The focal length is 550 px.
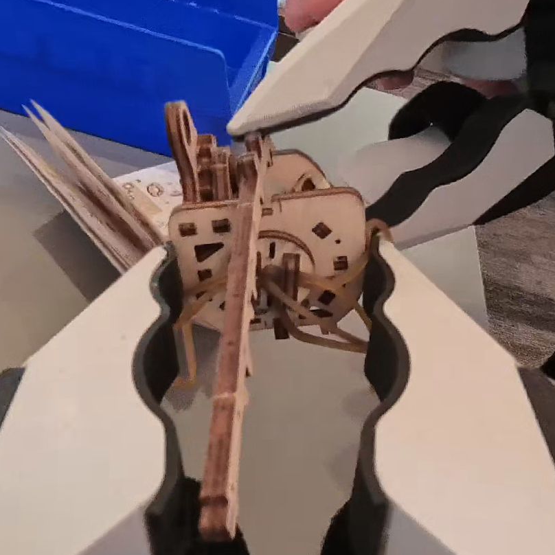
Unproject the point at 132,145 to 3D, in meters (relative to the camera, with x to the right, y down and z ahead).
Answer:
(-0.122, -0.108, 0.467)

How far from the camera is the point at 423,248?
1.484 ft

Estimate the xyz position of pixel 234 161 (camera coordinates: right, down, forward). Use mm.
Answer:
(-11, -28, 138)

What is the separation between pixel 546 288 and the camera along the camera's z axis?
1.52 meters

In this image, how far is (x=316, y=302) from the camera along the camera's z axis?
13.3 centimetres

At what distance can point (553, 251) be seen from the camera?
164.9 cm

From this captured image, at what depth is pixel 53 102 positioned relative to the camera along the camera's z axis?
448 mm

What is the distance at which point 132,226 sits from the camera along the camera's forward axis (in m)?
0.32

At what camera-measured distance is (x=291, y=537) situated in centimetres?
26.4

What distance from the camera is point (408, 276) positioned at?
0.12 meters

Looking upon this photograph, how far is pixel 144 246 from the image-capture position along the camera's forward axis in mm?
328

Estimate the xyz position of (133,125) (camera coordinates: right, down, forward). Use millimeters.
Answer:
(-116, -120, 450)
